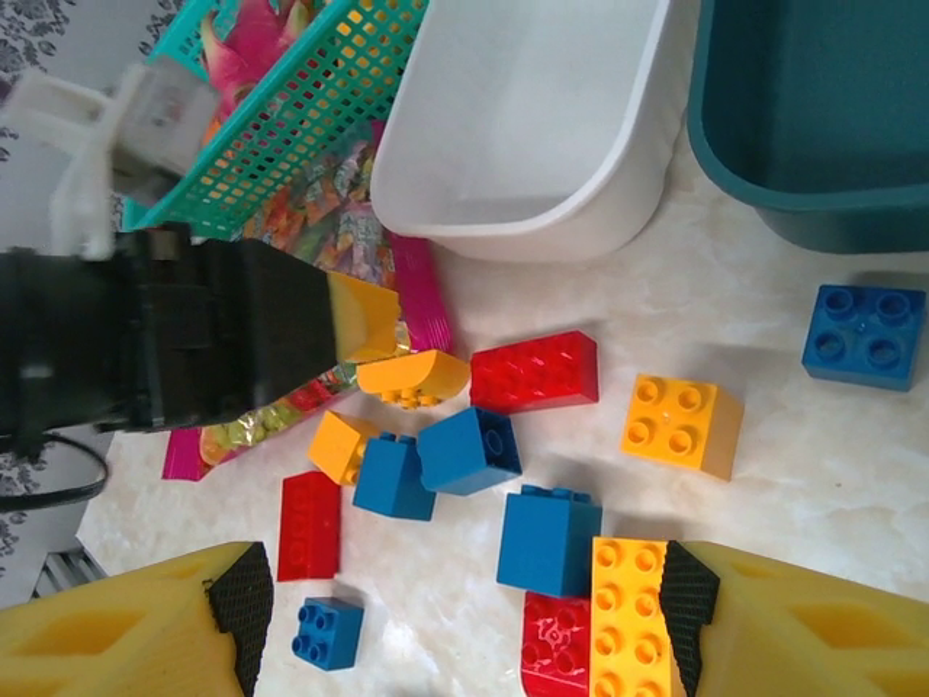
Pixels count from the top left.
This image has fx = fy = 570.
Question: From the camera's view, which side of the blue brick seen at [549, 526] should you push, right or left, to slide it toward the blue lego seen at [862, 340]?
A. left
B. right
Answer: A. left

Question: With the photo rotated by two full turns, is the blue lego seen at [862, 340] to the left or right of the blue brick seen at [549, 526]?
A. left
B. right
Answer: B. right

